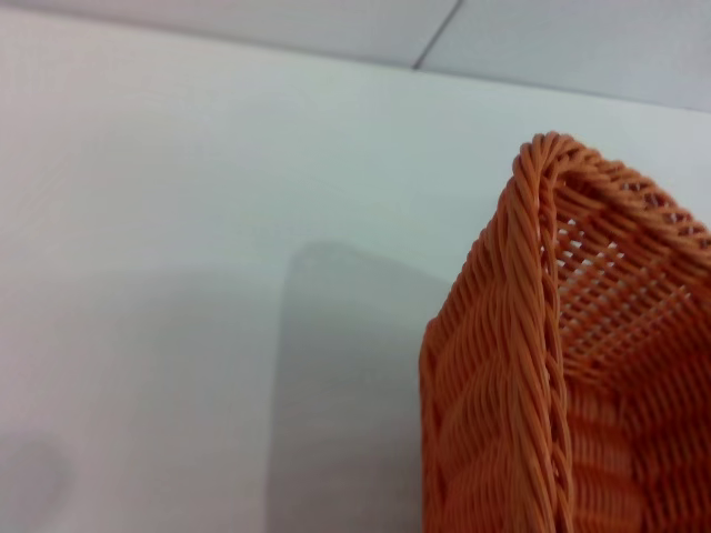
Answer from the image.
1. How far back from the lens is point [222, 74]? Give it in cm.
Approximately 42.0 cm.
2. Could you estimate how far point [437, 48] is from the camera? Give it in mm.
It's roughly 530 mm from the lens.
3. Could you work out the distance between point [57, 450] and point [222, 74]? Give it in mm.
The distance is about 249 mm.
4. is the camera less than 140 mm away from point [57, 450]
No
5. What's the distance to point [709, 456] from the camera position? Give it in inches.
The depth is 13.2 in.
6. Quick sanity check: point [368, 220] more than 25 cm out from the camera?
Yes
